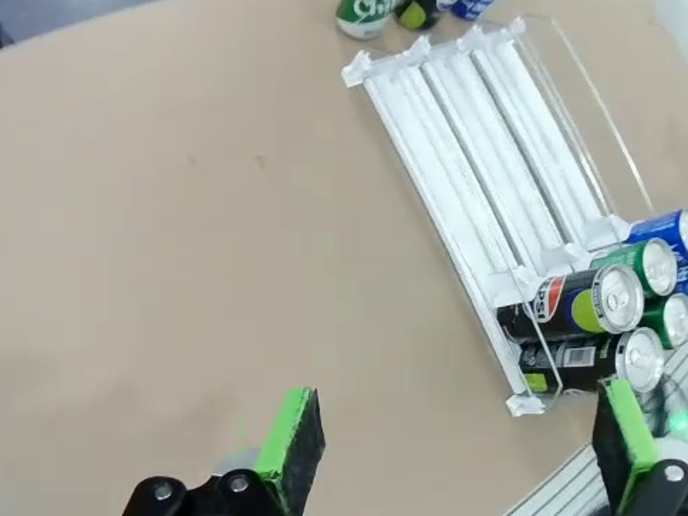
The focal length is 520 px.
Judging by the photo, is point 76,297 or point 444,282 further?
point 444,282

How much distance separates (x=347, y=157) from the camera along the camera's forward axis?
1.506 feet

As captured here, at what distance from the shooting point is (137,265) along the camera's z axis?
1.244 feet

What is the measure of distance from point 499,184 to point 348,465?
12.25 inches

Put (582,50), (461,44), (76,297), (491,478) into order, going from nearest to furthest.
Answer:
(76,297)
(491,478)
(461,44)
(582,50)

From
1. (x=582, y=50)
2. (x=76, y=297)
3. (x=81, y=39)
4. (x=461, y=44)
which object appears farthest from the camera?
(x=582, y=50)

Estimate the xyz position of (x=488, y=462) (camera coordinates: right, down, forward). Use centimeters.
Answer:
(13.6, 19.9, 45.7)

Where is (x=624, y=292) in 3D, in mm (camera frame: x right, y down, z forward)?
(218, 28, 361)

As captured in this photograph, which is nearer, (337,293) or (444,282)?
(337,293)

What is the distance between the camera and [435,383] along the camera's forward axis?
0.452m

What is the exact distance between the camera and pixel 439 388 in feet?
1.484

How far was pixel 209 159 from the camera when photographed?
414 millimetres

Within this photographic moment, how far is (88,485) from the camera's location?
0.333 meters

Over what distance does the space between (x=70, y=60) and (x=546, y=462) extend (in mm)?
601

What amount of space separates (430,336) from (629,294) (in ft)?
0.588

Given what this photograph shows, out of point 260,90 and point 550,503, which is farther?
point 550,503

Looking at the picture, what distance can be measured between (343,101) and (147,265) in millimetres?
231

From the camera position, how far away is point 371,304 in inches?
17.45

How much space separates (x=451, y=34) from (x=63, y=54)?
0.406m

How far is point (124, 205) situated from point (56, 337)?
117 millimetres

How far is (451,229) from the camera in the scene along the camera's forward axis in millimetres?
476

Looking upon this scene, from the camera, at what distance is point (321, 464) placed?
40.2cm

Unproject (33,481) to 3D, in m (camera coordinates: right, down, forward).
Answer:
(-0.239, 0.171, 0.317)
